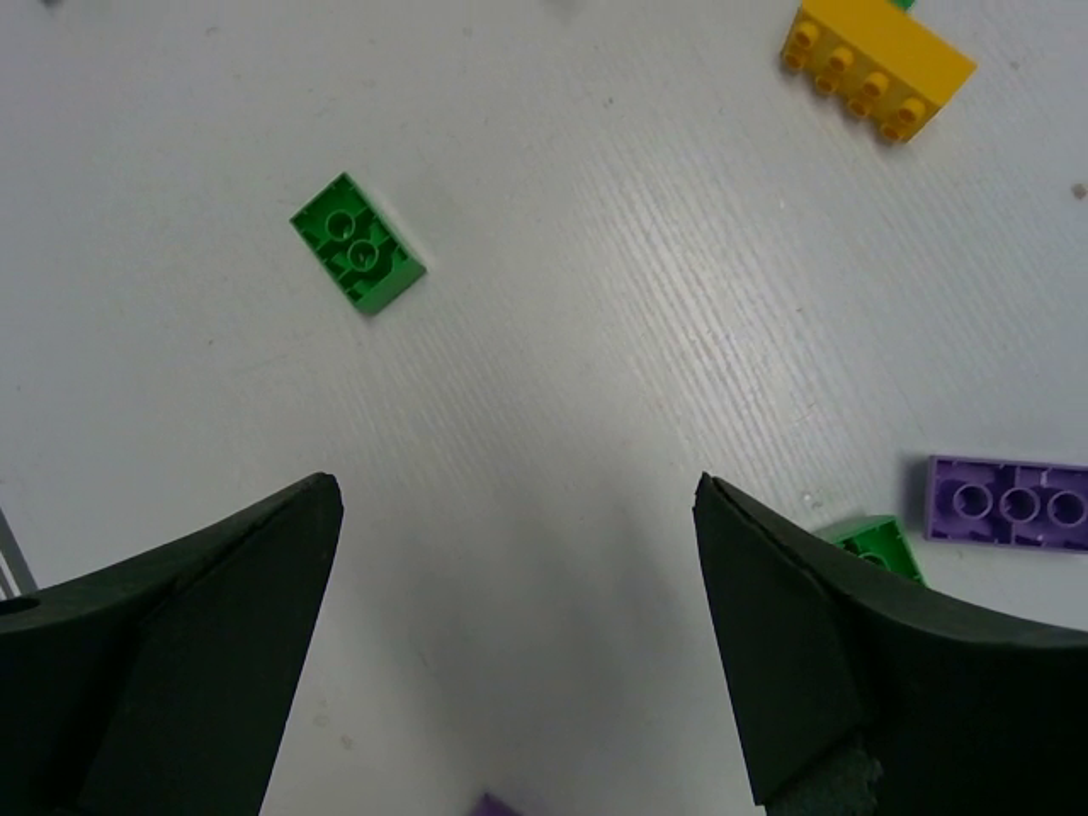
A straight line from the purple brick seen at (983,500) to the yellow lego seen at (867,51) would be 167 mm long.
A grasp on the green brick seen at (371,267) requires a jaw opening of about 31 mm.
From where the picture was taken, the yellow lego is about 236 mm away.
